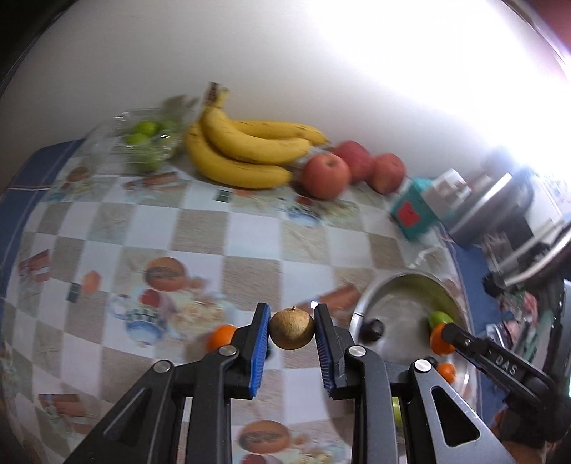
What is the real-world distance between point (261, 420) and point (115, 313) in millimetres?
193

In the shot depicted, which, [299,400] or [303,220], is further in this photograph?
[303,220]

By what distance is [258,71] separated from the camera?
278mm

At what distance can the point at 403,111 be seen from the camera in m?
0.334

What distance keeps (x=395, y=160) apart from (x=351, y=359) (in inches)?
15.81

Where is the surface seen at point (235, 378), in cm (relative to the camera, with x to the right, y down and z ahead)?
(-1.9, 4.3, 6.4)

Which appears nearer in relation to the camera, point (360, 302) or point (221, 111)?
point (360, 302)

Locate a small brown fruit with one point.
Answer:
(291,329)

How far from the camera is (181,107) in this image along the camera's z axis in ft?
1.009

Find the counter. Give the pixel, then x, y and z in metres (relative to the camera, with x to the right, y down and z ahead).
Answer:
[200,232], at (-0.109, -0.023, 0.254)

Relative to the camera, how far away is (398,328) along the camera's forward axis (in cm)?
26.1

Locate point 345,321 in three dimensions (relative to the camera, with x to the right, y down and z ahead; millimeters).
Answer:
(67, 84, 248)

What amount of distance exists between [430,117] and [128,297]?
610 mm

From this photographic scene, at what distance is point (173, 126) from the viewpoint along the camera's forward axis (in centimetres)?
29.2

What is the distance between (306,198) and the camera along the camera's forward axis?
1.084ft

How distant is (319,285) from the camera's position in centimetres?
26.2

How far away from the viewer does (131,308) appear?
18.9 cm

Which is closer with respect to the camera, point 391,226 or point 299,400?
point 299,400

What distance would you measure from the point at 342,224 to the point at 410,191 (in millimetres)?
137
